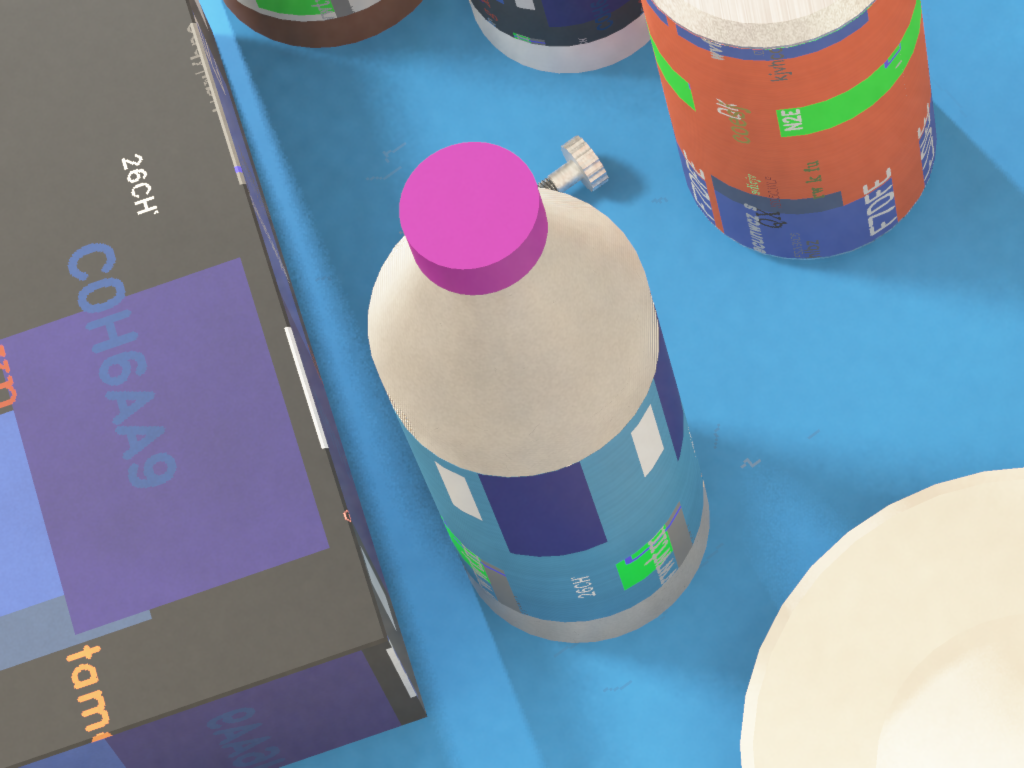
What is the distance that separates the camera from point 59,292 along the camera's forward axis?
1.007 meters

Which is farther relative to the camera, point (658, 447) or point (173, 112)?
point (173, 112)

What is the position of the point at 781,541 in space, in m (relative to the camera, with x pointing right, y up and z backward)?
(0.067, -0.039, -1.013)

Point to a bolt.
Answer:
[576,168]

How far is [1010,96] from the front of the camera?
105.3 cm

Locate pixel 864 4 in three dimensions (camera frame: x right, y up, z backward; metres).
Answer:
(0.081, 0.087, -0.935)

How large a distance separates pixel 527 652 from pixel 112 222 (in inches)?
5.86

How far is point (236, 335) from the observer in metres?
0.995

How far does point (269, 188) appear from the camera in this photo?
3.526ft

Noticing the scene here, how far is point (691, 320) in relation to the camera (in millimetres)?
1041

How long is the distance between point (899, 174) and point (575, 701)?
6.09 inches

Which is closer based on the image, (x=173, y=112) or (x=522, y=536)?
(x=522, y=536)

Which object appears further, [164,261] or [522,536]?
[164,261]

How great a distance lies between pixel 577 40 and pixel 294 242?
91 millimetres

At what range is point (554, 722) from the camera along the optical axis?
1.002m

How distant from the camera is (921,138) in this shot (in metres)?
1.019

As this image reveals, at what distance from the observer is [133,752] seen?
3.187 feet

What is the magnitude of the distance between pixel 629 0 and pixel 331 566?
0.182 meters
